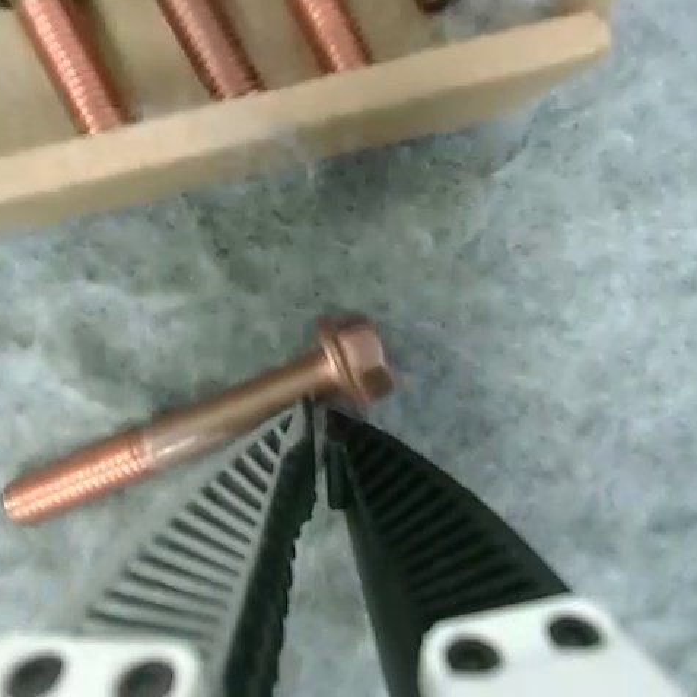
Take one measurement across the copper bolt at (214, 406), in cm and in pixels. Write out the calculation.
Physical span: about 7.1 cm
Edges: (16, 478), (382, 347)
Apparent span = sqrt((382 - 16)^2 + (478 - 347)^2) = 389 px
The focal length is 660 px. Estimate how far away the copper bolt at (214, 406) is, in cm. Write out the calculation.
Depth = focal length * physical span / apparent span = 660 * 7.1 / 389 = 12.0 cm
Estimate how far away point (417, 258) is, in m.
0.13
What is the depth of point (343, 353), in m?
0.12
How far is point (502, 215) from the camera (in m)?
0.13
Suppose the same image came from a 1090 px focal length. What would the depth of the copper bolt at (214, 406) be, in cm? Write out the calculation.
Depth = focal length * physical span / apparent span = 1090 * 7.1 / 389 = 19.9 cm
